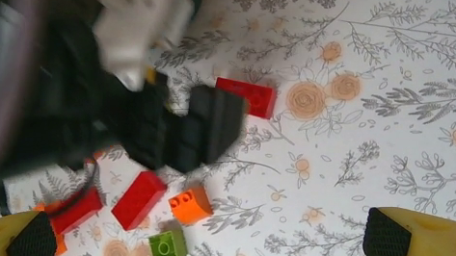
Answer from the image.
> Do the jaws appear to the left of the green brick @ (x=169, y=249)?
No.
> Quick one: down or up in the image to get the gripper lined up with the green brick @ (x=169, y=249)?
Down.
